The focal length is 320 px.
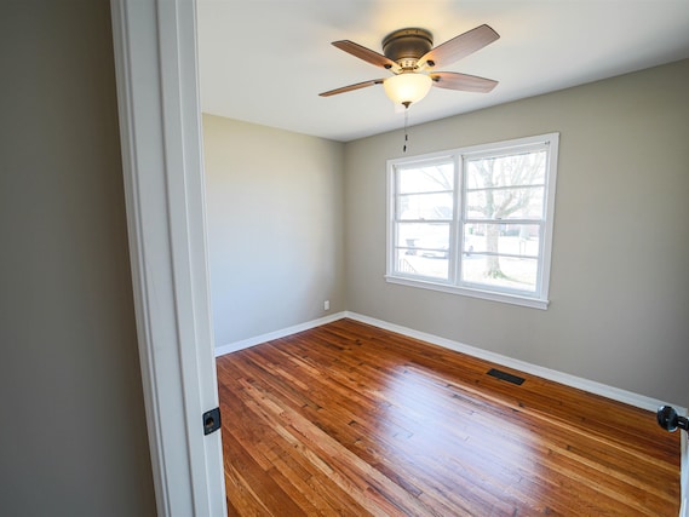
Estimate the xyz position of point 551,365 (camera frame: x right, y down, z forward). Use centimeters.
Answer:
(191, 98, 291)

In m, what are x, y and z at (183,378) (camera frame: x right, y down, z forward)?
(-0.38, 0.28, 0.76)

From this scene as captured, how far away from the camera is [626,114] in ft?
7.87

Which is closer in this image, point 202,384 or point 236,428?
point 202,384

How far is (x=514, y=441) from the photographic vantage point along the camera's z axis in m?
2.13

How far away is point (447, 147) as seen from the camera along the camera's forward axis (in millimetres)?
3455

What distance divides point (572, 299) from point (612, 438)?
1077 mm

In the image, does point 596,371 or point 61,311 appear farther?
point 596,371

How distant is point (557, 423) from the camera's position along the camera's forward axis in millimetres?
2311

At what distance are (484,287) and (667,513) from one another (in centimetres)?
201

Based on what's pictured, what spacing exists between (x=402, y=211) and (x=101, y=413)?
3.69 metres

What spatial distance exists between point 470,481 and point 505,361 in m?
1.65

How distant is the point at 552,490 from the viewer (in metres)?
1.75

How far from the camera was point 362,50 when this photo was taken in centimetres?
162

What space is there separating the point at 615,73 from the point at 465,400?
2.77 meters

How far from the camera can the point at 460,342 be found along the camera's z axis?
11.6ft

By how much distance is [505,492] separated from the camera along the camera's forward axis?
1.75 metres

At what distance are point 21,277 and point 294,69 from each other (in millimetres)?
2150

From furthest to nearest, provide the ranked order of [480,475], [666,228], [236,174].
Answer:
[236,174]
[666,228]
[480,475]

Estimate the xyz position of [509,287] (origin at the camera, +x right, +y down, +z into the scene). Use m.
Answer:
(1.66, 0.29, 3.18)

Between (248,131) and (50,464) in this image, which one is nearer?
(50,464)

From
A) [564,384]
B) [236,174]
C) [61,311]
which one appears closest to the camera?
[61,311]

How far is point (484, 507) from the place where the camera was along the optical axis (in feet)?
5.43
